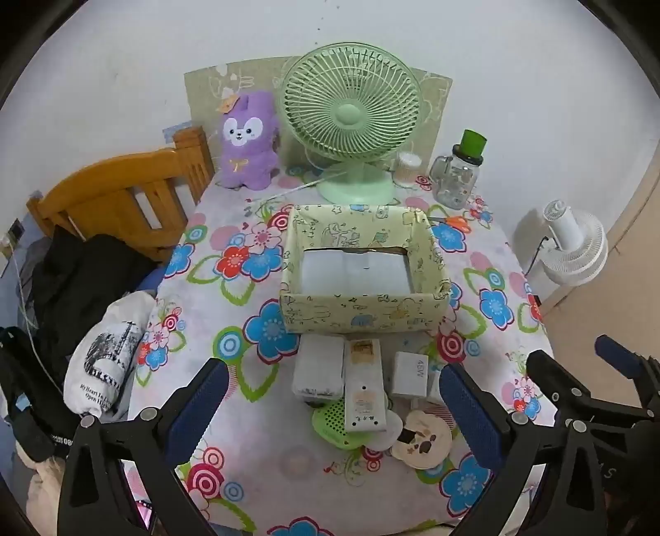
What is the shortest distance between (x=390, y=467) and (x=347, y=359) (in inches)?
5.99

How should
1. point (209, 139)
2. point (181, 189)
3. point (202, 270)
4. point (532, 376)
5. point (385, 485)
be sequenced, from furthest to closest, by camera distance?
point (181, 189), point (209, 139), point (202, 270), point (385, 485), point (532, 376)

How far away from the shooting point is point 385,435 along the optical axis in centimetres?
25.7

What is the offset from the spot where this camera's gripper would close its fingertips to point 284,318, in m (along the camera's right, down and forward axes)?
(-0.058, 0.002, 0.168)

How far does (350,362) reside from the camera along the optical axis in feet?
0.968

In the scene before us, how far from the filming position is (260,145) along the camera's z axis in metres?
0.447

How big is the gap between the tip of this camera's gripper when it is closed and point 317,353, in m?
0.169

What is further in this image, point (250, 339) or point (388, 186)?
point (388, 186)

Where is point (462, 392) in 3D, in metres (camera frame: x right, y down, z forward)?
(0.051, 0.042, 0.085)

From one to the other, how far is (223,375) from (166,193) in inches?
27.42

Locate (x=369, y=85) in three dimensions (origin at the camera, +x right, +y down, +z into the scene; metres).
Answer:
(0.049, -0.270, 0.255)

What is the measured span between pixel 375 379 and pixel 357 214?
22.4 cm

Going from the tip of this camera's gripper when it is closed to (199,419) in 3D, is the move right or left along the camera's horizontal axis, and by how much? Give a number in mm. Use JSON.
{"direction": "left", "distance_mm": 51}

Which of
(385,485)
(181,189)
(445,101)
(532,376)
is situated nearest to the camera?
(532,376)

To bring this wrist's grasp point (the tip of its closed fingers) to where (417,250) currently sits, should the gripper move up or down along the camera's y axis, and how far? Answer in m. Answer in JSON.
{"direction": "up", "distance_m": 0.090}

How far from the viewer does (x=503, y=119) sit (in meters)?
0.432

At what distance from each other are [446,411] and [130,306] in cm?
71.1

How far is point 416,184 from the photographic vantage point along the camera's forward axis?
0.570 m

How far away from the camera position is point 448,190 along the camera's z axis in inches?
19.36

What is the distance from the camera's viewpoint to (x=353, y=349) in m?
0.309

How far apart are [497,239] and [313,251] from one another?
417mm

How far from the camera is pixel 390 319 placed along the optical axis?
0.302m

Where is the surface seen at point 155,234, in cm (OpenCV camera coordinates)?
(-60.0, -18.0, 69.3)

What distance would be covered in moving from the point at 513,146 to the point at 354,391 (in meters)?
0.737

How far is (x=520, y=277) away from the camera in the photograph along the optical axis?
425 millimetres

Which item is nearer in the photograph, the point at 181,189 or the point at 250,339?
the point at 250,339

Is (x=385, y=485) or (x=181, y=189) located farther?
(x=181, y=189)
